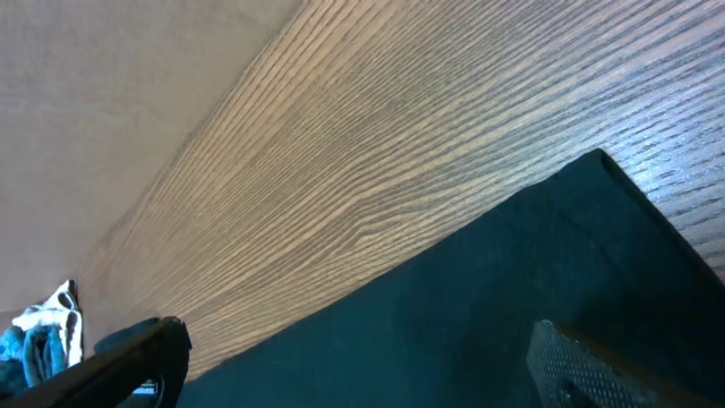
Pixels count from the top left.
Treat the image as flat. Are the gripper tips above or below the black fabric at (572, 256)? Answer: below
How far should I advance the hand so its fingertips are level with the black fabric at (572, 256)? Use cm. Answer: 4.5
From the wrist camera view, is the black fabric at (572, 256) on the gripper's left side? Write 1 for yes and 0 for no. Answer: 0
